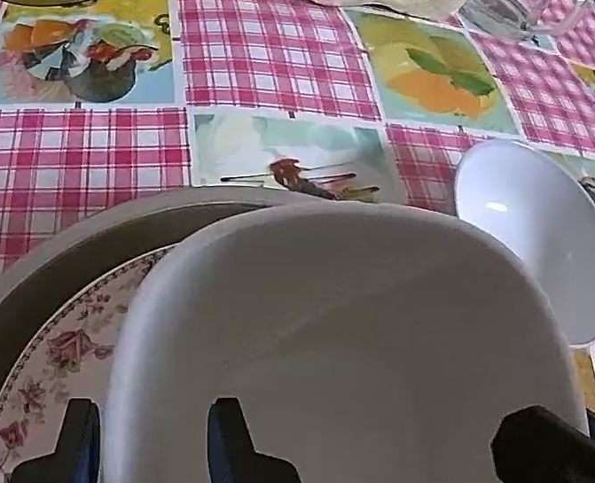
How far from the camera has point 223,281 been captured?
126 mm

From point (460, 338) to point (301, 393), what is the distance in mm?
48

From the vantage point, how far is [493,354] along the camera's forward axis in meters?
0.14

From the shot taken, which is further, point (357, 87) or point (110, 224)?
point (357, 87)

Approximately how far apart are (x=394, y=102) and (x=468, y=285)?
0.780 ft

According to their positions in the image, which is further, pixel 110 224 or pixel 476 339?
pixel 110 224

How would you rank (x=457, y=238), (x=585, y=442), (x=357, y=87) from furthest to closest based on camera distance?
(x=357, y=87), (x=457, y=238), (x=585, y=442)

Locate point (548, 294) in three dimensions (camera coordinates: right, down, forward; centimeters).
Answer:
(14.7, 2.7, 29.1)

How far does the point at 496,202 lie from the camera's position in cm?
29.5

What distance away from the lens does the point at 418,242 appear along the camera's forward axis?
136mm

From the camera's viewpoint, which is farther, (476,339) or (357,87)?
(357,87)

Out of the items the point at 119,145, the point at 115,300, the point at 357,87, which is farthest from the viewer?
the point at 357,87

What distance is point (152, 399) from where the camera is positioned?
10.4cm

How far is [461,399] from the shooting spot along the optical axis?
0.14 meters

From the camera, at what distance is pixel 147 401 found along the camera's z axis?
0.10 metres

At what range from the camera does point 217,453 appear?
0.10m

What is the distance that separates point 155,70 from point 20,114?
0.09 metres

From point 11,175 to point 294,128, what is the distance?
160mm

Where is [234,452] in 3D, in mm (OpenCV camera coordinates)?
(-10, 38, 94)

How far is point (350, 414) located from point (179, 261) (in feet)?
0.24

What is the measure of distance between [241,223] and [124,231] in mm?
82

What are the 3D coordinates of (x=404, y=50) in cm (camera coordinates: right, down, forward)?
(8.5, -13.9, 38.2)

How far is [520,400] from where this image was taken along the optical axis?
12.9 cm
